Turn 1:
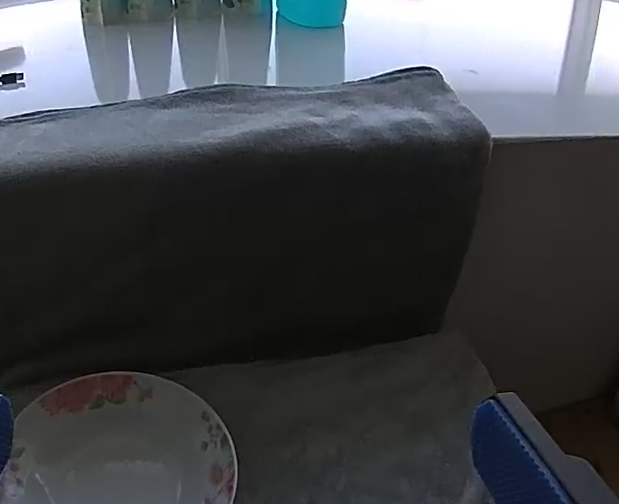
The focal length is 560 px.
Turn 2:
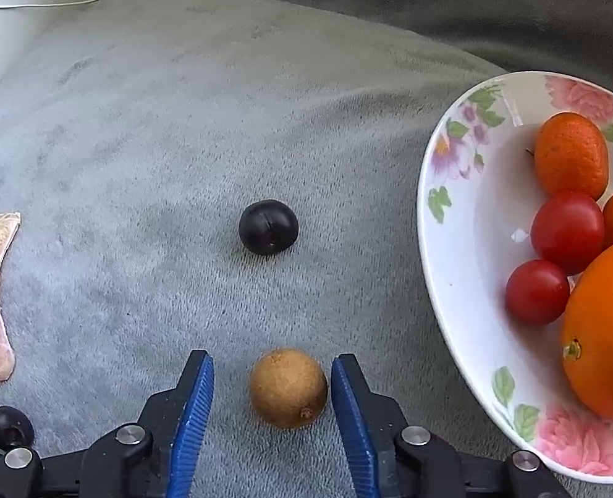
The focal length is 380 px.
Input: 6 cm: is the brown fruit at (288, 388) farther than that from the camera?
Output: Yes.
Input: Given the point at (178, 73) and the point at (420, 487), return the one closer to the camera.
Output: That would be the point at (420, 487).
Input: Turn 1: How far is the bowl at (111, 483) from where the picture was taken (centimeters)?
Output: The camera is 36.0 cm from the bowl at (111, 483).
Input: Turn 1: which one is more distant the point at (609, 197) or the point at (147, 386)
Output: The point at (609, 197), I'd say.
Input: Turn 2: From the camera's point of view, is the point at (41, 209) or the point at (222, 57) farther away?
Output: The farther one is the point at (222, 57).
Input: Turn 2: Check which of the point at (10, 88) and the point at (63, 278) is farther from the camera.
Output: The farther one is the point at (10, 88).
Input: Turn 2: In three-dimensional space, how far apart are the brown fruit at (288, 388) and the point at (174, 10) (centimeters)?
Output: roughly 30.2 cm
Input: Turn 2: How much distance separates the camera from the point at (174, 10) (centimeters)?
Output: Depth: 25.9 cm.
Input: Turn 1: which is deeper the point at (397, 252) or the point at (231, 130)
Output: The point at (397, 252), I'd say.
